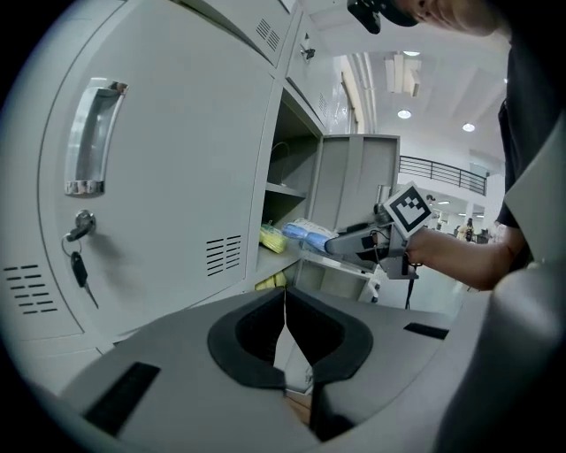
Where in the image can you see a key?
(80,257)

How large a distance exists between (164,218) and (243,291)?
0.720ft

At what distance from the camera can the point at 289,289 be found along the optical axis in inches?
3.89

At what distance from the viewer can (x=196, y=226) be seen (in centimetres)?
15.9

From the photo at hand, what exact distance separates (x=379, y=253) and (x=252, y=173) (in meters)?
0.280

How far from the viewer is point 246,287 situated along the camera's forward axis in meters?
0.275

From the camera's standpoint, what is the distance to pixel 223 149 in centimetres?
16.3

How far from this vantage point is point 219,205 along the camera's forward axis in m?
0.183

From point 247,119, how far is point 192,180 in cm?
13.2

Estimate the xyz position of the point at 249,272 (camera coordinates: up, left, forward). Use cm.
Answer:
(-10.5, 7.3, 27.6)

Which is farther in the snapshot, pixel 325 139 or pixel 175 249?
pixel 325 139

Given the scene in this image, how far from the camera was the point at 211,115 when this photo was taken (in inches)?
5.18

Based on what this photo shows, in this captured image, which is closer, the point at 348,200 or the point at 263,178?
the point at 263,178

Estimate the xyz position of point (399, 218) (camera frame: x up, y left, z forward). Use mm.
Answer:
(9, -174, 164)

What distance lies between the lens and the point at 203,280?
0.595ft

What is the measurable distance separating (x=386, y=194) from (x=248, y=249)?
402 mm

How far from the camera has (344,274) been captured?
0.437 metres
